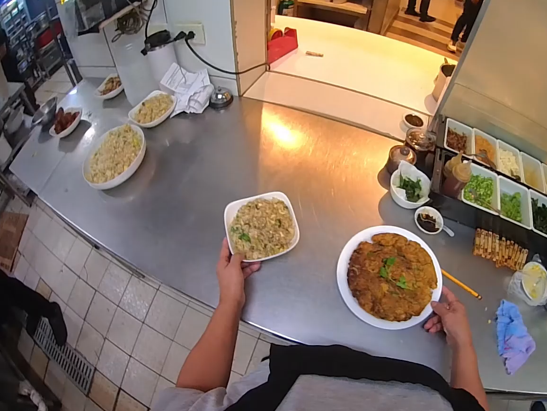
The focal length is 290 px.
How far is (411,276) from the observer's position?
1.773 ft

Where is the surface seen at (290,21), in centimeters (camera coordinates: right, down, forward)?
(3.1, -85.6, 116.7)

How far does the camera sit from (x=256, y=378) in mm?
259

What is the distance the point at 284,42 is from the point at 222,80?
0.380 meters

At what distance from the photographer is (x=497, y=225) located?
0.589 metres

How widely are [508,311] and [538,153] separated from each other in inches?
19.84

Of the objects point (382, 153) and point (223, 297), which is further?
point (382, 153)

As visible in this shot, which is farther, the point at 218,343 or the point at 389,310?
the point at 389,310

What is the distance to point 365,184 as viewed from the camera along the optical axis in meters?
0.700

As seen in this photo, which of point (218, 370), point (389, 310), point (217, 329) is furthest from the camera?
point (389, 310)

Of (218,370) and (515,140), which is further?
(515,140)

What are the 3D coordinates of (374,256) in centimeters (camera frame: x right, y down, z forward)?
(20.7, 10.5, 56.8)

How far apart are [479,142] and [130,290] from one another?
1.770 m

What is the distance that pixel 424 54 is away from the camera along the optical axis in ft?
3.585

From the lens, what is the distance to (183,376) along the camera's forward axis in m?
0.396

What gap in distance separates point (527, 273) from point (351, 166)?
549 mm

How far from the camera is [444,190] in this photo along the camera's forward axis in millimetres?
579

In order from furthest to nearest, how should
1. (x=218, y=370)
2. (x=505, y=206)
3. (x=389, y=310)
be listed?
(x=505, y=206), (x=389, y=310), (x=218, y=370)

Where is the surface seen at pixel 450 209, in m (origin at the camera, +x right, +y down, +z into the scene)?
(0.440, 0.007, 0.633)

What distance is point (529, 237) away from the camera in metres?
0.545

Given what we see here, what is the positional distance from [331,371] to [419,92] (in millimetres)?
1046

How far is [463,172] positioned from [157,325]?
4.981 ft

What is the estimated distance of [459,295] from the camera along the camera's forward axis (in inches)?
20.74
